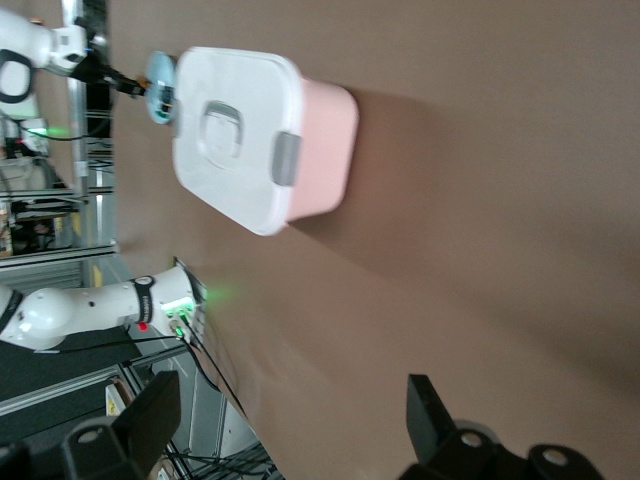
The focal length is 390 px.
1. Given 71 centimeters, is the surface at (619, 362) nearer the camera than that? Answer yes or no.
Yes.
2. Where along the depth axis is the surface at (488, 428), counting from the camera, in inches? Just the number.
19.4
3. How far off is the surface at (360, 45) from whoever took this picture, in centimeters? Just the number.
56.4
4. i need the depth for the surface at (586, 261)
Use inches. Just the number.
15.4
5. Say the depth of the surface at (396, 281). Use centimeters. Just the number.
57.0
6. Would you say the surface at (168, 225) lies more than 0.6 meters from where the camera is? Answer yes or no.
Yes.
